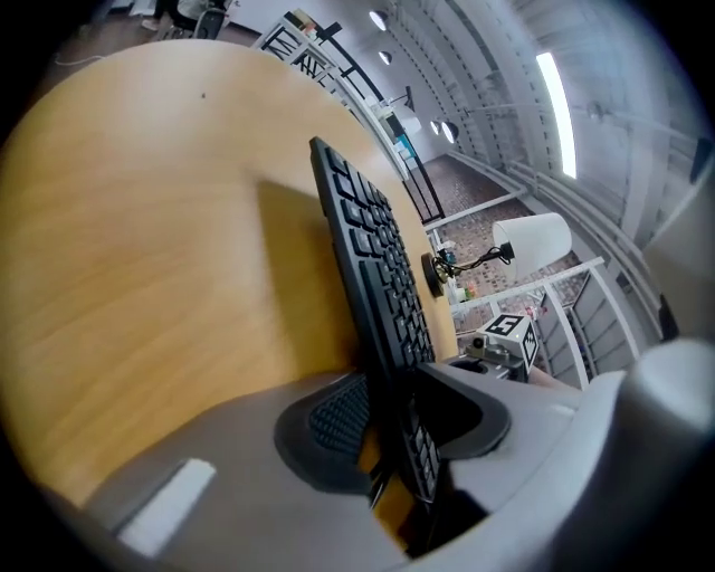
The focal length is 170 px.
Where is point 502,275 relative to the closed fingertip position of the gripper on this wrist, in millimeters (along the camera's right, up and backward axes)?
(1752, 171, -1664)

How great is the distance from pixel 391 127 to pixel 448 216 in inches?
96.38

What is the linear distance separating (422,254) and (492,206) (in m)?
3.138

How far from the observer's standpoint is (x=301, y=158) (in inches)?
5.00

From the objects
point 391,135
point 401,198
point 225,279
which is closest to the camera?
point 225,279

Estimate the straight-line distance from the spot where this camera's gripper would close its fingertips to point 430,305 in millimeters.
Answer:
313

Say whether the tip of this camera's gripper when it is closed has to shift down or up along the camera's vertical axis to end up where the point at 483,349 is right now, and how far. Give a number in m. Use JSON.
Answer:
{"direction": "down", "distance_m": 0.045}

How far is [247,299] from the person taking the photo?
65 mm

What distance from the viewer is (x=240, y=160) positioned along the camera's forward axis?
75 millimetres

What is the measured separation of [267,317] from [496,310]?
4.608ft

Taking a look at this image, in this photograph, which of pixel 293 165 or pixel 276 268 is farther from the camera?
pixel 293 165

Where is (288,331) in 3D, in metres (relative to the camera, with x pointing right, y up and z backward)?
(-0.036, -0.023, -0.078)

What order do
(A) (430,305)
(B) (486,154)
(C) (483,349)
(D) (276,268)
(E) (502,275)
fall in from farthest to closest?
(B) (486,154) → (E) (502,275) → (A) (430,305) → (C) (483,349) → (D) (276,268)

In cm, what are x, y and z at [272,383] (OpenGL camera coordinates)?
(-4.2, -4.6, -6.7)

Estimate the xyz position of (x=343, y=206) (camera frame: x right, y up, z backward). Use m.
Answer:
(-0.012, 0.053, -0.108)

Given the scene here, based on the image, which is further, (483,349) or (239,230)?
(483,349)

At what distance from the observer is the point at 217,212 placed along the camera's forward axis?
6.1 centimetres

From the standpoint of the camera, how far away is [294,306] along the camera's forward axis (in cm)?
8.5

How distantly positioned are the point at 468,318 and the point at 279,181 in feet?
6.985

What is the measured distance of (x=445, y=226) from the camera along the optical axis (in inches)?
117.21

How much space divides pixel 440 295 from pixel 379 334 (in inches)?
16.45

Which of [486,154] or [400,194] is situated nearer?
[400,194]

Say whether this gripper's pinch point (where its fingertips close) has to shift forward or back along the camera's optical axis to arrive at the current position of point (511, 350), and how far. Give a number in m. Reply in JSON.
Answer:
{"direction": "forward", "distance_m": 0.072}

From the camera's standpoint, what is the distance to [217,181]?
62 millimetres

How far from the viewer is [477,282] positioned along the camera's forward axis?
1954mm

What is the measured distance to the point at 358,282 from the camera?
102 millimetres

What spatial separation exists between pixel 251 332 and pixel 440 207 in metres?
3.469
